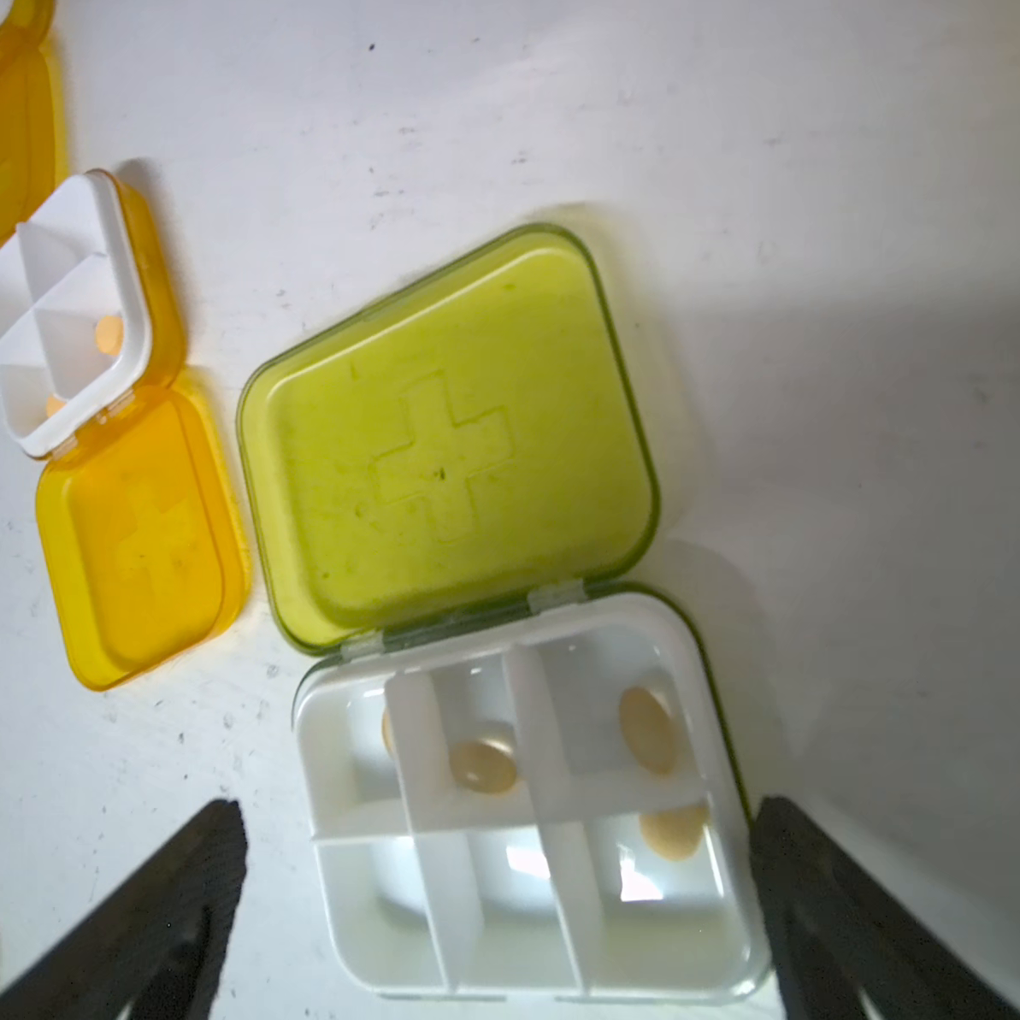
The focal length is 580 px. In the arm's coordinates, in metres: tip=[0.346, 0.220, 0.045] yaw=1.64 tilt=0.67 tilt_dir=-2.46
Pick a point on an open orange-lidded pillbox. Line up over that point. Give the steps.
Open orange-lidded pillbox: pixel (135, 533)
Going straight down, the gripper lands at: (552, 774)
Gap right in the image: about -0.136 m
Gap up in the image: about 0.047 m
Image right, in the arm's axes = (cos(yaw), sin(yaw)) = (cos(1.64), sin(1.64)) = (-0.069, 0.998)
Image up, in the arm's axes = (-sin(yaw), cos(yaw)) = (-0.998, -0.069)
Move = gap right * image right + gap up * image up = -0.136 * (-0.069, 0.998) + 0.047 * (-0.998, -0.069) = (-0.038, -0.139) m
New position = tip + move = (0.346, 0.220) + (-0.038, -0.139) = (0.308, 0.081) m
Distance to move = sqrt((-0.038)^2 + (-0.139)^2) = 0.144 m
Lined up already (within 0.02 m)? 0.144 >= 0.02, so no
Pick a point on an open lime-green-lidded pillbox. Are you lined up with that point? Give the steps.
Open lime-green-lidded pillbox: pixel (450, 474)
Going straight down, the gripper lands at: (552, 774)
Gap right in the image: about -0.028 m
Gap up in the image: about 0.059 m
Image right, in the arm's axes = (cos(yaw), sin(yaw)) = (cos(1.64), sin(1.64)) = (-0.069, 0.998)
Image up, in the arm's axes = (-sin(yaw), cos(yaw)) = (-0.998, -0.069)
Move = gap right * image right + gap up * image up = -0.028 * (-0.069, 0.998) + 0.059 * (-0.998, -0.069) = (-0.057, -0.032) m
New position = tip + move = (0.346, 0.220) + (-0.057, -0.032) = (0.289, 0.188) m
Distance to move = sqrt((-0.057)^2 + (-0.032)^2) = 0.065 m
Lined up (within 0.02 m)? 0.065 >= 0.02, so no
